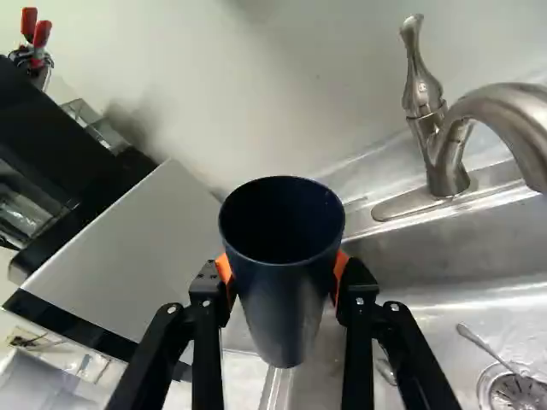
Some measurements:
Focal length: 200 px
Q: the depth at the surface at 138,243? I need it in cm. No need to be exact.
A: 38 cm
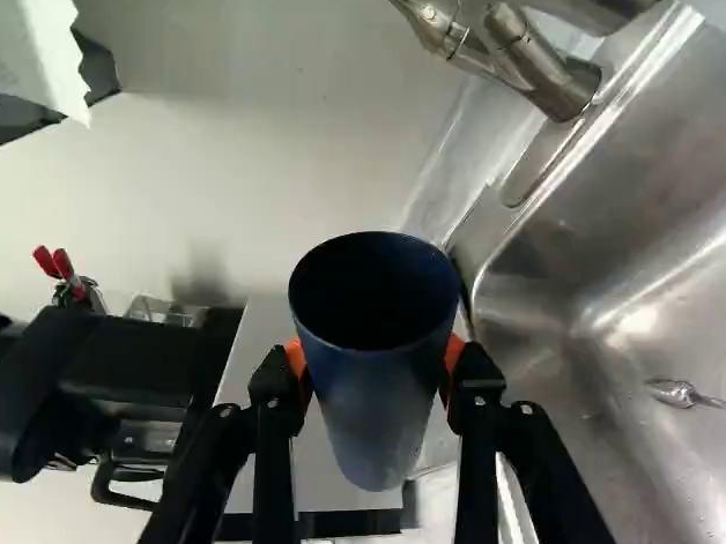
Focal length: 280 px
Q: the depth at the surface at 409,189? I need it in cm. No need to be exact.
A: 48 cm
